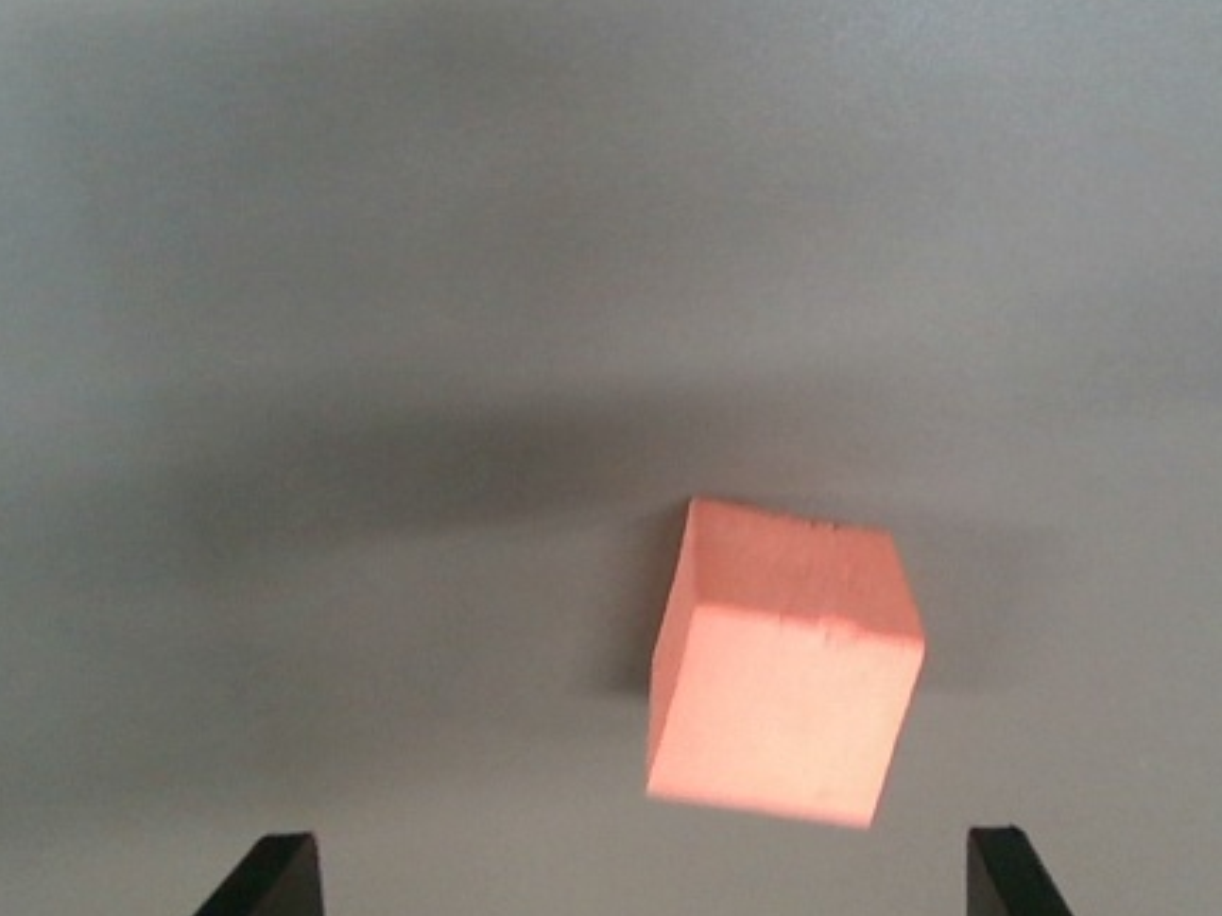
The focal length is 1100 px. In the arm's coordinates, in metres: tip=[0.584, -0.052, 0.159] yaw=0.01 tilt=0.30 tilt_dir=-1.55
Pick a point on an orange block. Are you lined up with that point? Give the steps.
Orange block: at (786, 665)
Where the gripper would land: (671, 423)
Offset right in the image ≈ 0.029 m
Offset up in the image ≈ -0.042 m
Image right, in the arm's axes = (cos(yaw), sin(yaw)) = (cos(0.01), sin(0.01)) = (1.000, 0.010)
Image up, in the arm's axes = (-sin(yaw), cos(yaw)) = (-0.010, 1.000)
Move = offset right × image right + offset up × image up = 0.029 × (1.000, 0.010) + (-0.042) × (-0.010, 1.000) = (0.029, -0.042) m
New position = tip + move = (0.584, -0.052) + (0.029, -0.042) = (0.613, -0.094) m
Length of the move = √(0.029² + (-0.042)²) = 0.051 m
Lined up (within 0.02 m)? 0.051 ≥ 0.02, so no
